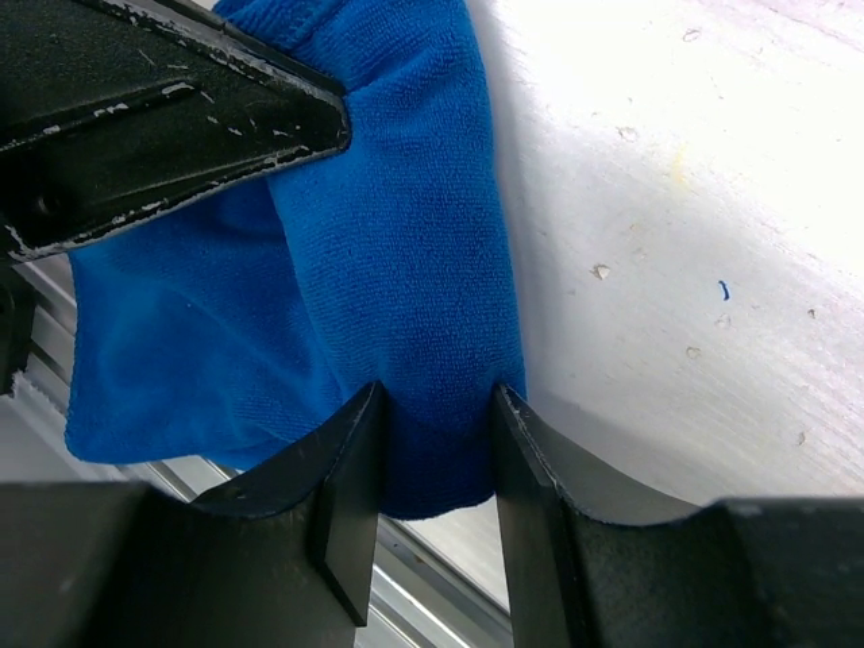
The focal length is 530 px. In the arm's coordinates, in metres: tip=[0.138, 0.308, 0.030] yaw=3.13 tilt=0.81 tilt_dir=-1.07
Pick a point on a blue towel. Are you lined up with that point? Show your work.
Blue towel: at (226, 336)
Spot straight below the gripper: (437, 396)
Offset right in the image ≈ -0.088 m
Offset up in the image ≈ 0.008 m
Image right, in the arm's axes = (cos(yaw), sin(yaw)) = (cos(3.13), sin(3.13)) = (-1.000, 0.012)
Image up, in the arm's axes = (-sin(yaw), cos(yaw)) = (-0.012, -1.000)
Move = offset right × image right + offset up × image up = -0.088 × (-1.000, 0.012) + 0.008 × (-0.012, -1.000) = (0.088, -0.009) m
Goal = tip + move = (0.138, 0.308) + (0.088, -0.009) = (0.226, 0.299) m
Distance to move = √(0.088² + (-0.009)²) = 0.088 m
Lined up (within 0.02 m)? 0.088 ≥ 0.02, so no
